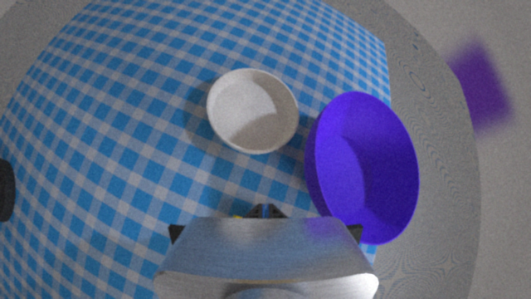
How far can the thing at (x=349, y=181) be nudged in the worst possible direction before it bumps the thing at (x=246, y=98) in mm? 17
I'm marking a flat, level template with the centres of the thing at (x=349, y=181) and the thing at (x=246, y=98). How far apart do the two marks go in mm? 141
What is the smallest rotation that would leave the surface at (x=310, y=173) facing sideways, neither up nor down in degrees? 8
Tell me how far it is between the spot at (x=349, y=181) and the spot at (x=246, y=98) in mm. 168
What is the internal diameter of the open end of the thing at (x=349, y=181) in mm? 166
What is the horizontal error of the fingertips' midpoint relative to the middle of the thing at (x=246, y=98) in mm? 106
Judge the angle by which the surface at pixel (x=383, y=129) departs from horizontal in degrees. 68
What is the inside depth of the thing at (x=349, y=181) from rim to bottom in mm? 62
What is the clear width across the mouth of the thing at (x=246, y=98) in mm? 100
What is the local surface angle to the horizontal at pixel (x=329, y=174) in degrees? 0
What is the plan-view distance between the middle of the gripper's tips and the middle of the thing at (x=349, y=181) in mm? 123
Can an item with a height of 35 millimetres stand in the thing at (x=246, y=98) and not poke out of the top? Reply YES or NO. NO
